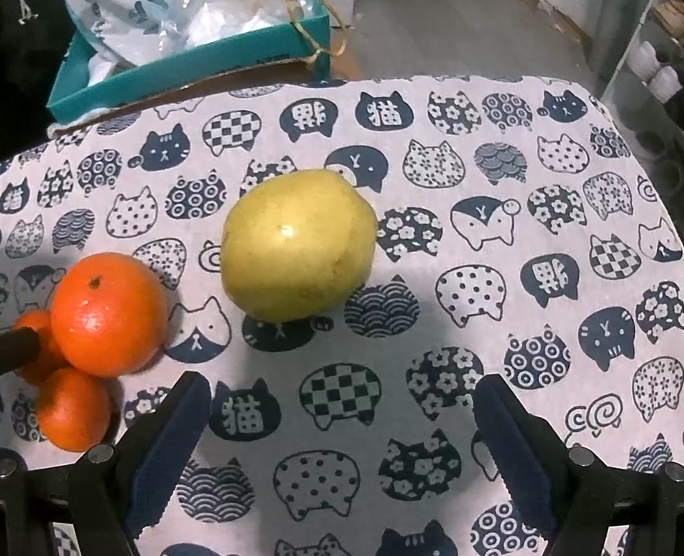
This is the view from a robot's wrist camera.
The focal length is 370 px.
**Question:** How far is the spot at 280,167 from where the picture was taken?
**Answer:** Approximately 8.9 inches

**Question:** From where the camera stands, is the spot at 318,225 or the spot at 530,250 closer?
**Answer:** The spot at 318,225

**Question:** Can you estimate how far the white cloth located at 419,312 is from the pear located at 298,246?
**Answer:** Approximately 3.2 inches

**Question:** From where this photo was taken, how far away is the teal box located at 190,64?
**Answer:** Approximately 13.2 inches

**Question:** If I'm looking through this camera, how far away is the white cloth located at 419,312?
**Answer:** Approximately 7.9 inches

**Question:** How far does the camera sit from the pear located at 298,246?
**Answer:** Approximately 6.0 inches

